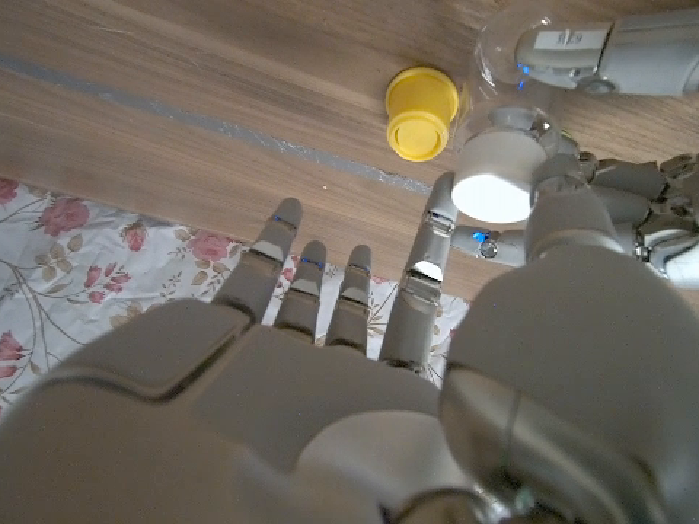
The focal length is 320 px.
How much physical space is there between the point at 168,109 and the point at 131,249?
0.293 metres

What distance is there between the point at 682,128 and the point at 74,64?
0.472m

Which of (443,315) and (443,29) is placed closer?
(443,29)

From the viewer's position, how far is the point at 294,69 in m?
0.248

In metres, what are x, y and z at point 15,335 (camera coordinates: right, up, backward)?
(-0.438, -0.091, -0.466)

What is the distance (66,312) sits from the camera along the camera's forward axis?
1.590ft

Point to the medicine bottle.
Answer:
(507,54)

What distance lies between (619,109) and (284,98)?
0.824 feet

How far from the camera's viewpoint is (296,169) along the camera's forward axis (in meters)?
0.352

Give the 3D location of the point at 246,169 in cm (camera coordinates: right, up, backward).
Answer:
(-11.1, 9.3, -37.0)

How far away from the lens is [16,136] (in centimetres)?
40.1

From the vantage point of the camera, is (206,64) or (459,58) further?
(206,64)

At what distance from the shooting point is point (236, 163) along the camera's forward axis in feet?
1.196

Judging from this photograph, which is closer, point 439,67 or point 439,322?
point 439,67

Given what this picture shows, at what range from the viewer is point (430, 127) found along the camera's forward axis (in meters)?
0.223

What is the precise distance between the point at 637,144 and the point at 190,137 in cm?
39.7

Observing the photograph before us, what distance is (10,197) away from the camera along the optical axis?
1.692ft

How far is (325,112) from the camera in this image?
0.911 feet
